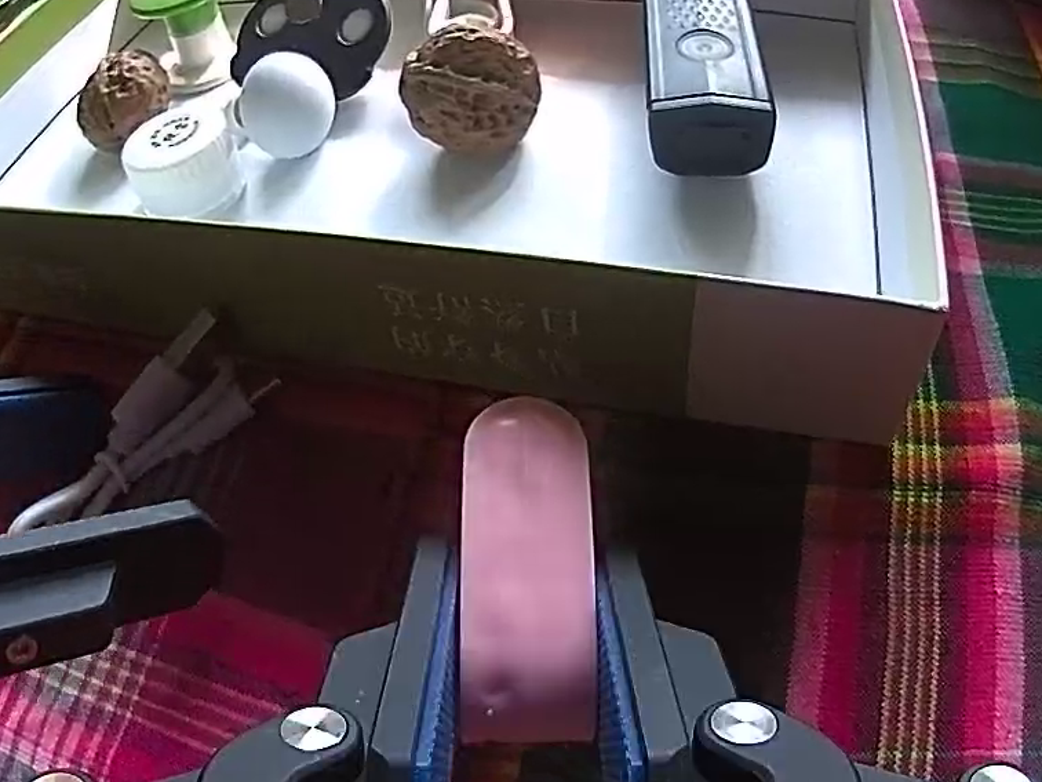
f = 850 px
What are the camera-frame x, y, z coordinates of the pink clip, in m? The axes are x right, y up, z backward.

(0.001, -0.016, -0.115)

